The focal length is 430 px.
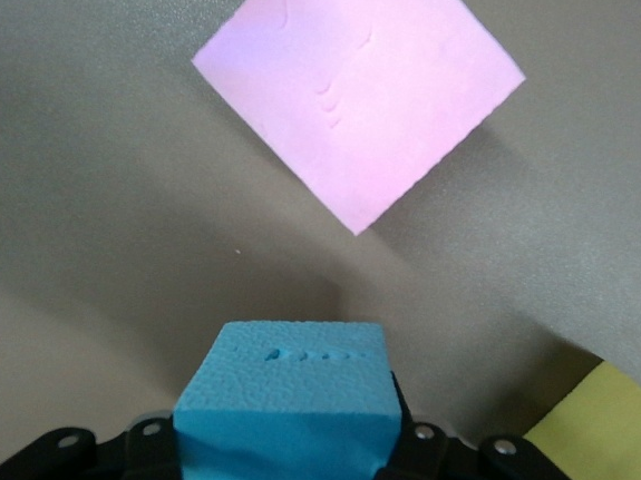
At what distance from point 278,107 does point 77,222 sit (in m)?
0.12

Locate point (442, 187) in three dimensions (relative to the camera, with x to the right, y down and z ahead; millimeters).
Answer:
(49, -21, 173)

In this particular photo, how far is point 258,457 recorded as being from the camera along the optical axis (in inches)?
4.46

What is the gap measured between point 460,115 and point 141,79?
0.415 ft

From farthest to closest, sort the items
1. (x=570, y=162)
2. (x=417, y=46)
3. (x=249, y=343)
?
(x=570, y=162), (x=249, y=343), (x=417, y=46)

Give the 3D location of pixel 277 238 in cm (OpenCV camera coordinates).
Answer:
(-1.8, 0.0, 18.0)

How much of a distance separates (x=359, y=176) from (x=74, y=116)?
0.424 ft

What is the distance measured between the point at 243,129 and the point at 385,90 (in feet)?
0.26

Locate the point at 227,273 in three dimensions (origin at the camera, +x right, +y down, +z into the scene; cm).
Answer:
(-3.9, 1.4, 18.5)

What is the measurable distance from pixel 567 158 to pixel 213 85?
0.14 meters

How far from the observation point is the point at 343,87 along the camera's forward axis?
11.0 cm

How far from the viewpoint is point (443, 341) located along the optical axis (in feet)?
0.61

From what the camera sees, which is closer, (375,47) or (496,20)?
(375,47)

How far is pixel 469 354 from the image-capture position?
187mm

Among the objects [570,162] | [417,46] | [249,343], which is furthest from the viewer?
[570,162]

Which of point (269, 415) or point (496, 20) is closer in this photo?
point (269, 415)

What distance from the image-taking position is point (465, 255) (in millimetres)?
178

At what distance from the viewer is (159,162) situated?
0.579 feet

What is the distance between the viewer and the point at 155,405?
20.0cm

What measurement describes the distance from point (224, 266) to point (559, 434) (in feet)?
0.52

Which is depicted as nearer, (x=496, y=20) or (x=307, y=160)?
(x=307, y=160)

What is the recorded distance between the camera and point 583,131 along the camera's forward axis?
0.543 ft

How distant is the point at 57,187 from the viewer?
0.18 m
